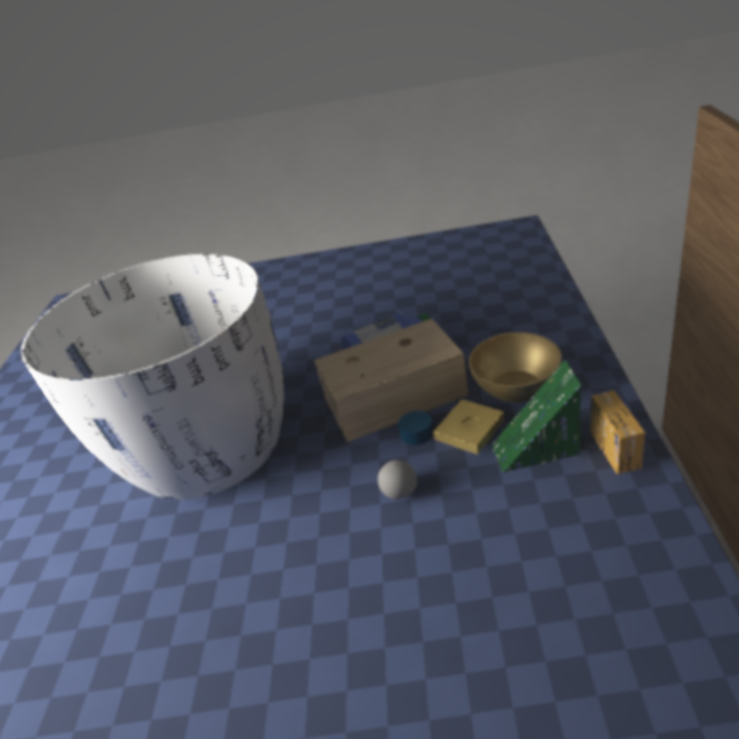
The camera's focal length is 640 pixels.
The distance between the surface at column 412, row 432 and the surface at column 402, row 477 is 8.9 centimetres.
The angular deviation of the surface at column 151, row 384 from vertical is 0 degrees.
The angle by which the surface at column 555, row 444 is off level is 90 degrees.
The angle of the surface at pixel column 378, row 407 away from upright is 0 degrees.
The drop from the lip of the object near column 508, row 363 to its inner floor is 4.3 centimetres.
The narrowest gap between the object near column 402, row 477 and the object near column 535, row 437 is 9.7 centimetres.
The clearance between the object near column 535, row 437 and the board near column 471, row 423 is 0.7 centimetres.
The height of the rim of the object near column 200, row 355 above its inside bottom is 20.1 centimetres.
